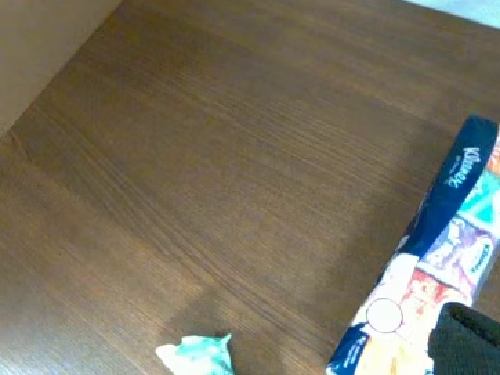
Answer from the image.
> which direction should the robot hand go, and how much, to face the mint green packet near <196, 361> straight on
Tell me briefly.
1.5 cm to the left and 23.7 cm down.
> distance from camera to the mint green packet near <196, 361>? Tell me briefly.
About 37.6 cm from the camera.
